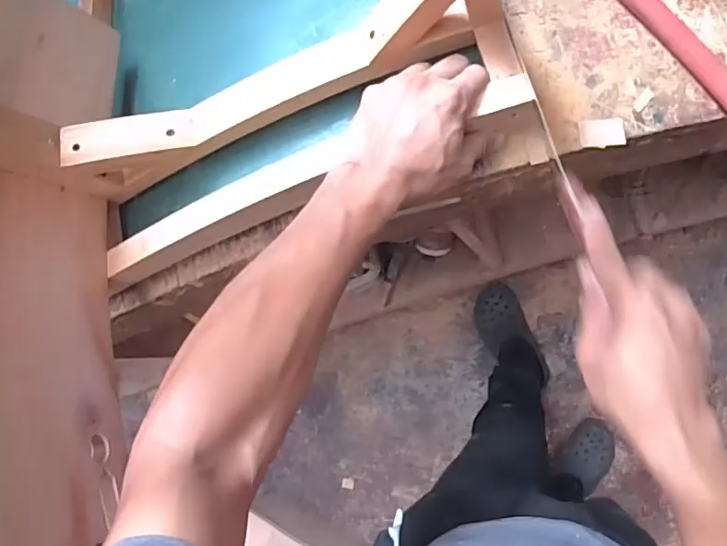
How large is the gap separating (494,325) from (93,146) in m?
1.004

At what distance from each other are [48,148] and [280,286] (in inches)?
10.76

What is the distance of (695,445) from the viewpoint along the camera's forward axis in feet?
0.944

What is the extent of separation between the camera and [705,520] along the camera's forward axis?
277 millimetres

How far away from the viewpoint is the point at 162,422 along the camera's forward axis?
0.921 ft

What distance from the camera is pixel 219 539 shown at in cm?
24.6

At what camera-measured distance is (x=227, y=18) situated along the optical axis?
554 millimetres

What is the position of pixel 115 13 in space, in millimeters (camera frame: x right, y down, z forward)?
(-330, -328, 618)

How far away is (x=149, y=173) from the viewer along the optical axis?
1.668ft

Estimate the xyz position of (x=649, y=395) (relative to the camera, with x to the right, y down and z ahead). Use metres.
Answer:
(0.166, 0.070, 0.296)

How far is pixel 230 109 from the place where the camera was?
488 mm

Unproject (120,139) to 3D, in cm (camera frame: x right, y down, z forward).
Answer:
(-21.9, -12.0, 46.1)

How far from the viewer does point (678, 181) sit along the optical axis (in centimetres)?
95.5

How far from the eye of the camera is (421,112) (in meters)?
0.390
